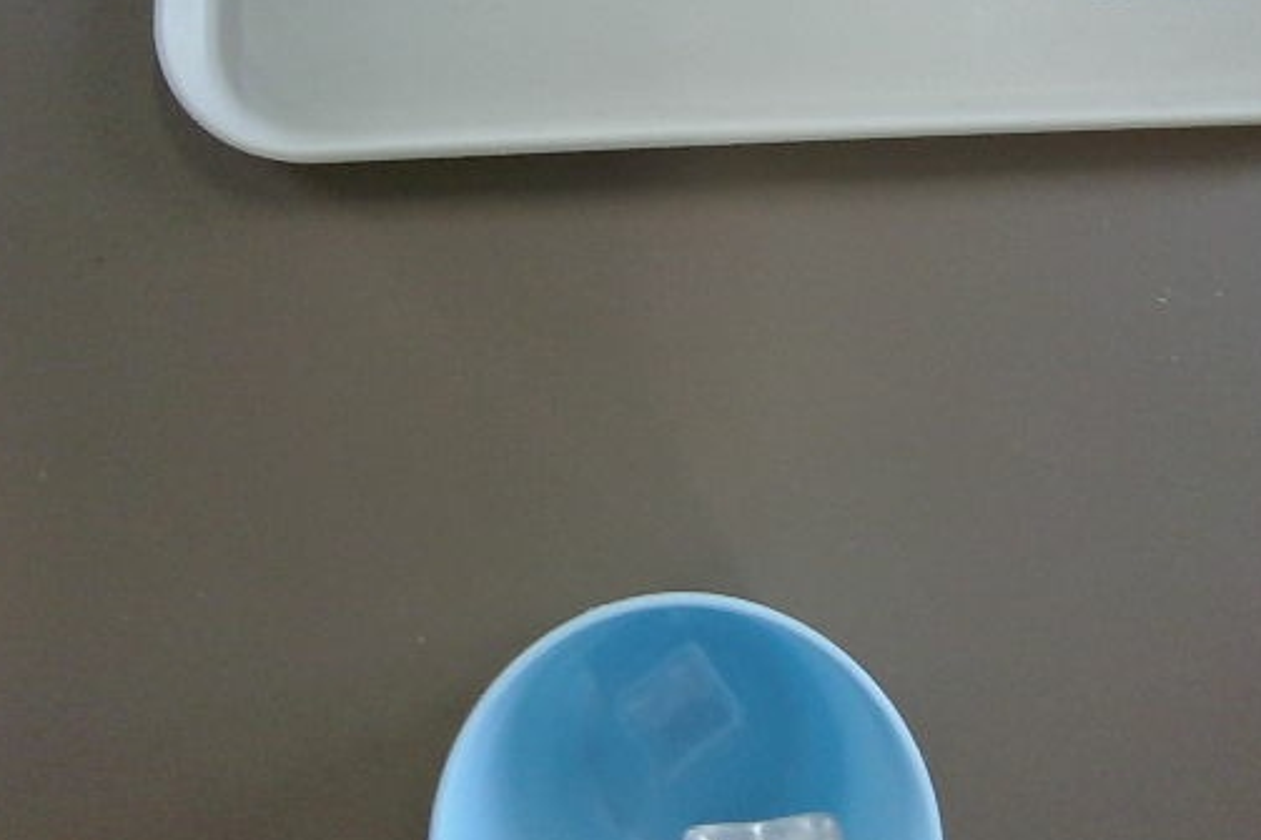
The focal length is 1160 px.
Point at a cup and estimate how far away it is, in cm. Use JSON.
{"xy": [507, 778], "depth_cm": 21.2}
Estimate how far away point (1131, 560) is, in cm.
26.2
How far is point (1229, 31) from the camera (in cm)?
28.0
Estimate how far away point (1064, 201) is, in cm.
27.4
